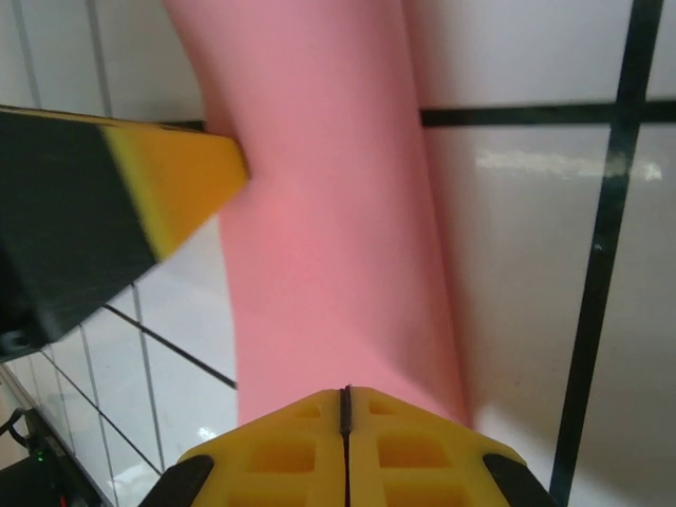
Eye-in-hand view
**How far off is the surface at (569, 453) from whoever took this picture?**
About 8.5 cm.

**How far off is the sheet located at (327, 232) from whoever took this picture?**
About 11.4 cm.

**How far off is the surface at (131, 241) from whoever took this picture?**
About 10.5 cm.

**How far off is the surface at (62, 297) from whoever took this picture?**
About 10.4 cm.

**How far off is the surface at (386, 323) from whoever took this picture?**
About 10.8 cm.

